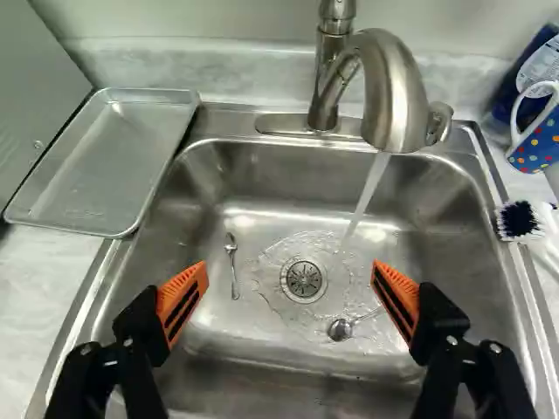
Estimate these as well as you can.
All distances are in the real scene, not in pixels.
[request] What is the direct line distance between the point at (88, 192) and the point at (311, 12)?
[reply] 48.0 centimetres
[request] How far into the scene is the faucet at (398, 96), counting from the camera?
[reply] 15.5 centimetres
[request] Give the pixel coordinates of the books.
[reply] No books in view
[request] At what distance from the camera does the point at (258, 374) appear?
[reply] 38.3 centimetres
[request] I'm trying to figure out if the sink at (261, 340) or the point at (411, 120) is closer to the camera. Which?
[reply] The point at (411, 120)
